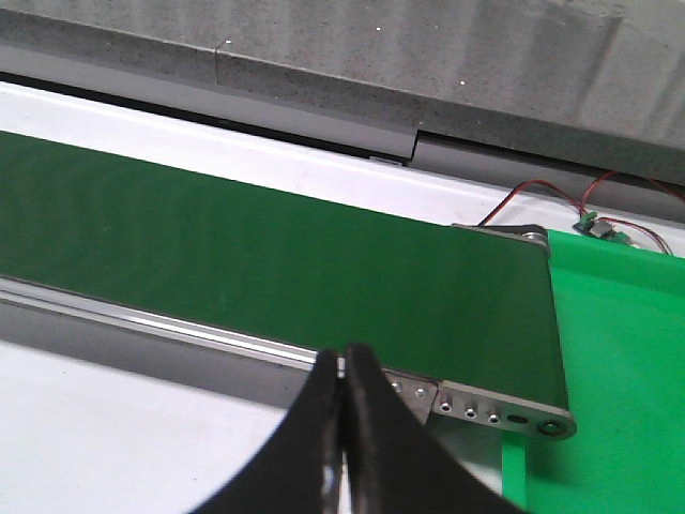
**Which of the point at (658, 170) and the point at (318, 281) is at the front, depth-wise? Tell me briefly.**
The point at (318, 281) is closer.

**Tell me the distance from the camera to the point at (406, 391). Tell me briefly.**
Its depth is about 30.9 cm.

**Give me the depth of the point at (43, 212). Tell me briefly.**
I'd estimate 36.9 cm.

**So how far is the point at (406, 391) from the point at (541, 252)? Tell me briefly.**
Best guess: 16.3 cm.

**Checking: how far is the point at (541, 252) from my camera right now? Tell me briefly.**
Roughly 39.7 cm.

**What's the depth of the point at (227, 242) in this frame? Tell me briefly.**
37.0 cm from the camera.

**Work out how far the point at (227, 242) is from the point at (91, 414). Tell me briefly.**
About 13.9 cm.

